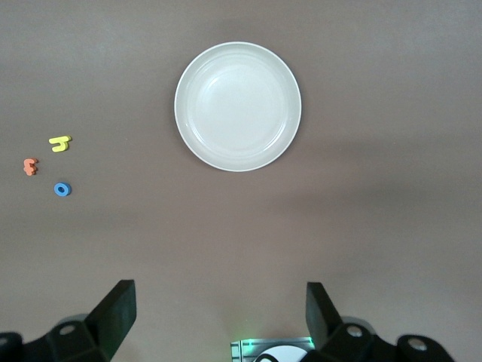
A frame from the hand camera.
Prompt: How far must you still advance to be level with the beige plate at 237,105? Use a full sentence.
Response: For the fingertips to be even with the beige plate at 237,105, the arm must advance 0.328 m.

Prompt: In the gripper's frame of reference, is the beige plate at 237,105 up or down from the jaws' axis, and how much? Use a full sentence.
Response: For the arm to point straight at the beige plate at 237,105, its up/down shift in the gripper's own frame is 0.148 m up.

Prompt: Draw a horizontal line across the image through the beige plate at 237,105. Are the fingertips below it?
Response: Yes.

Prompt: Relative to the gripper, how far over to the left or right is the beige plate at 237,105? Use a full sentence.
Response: Measured left/right from the fingertips, the beige plate at 237,105 sits 0.005 m to the right.

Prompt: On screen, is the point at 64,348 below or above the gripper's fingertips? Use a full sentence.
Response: The point at 64,348 appears below the gripper's fingertips in the camera image.

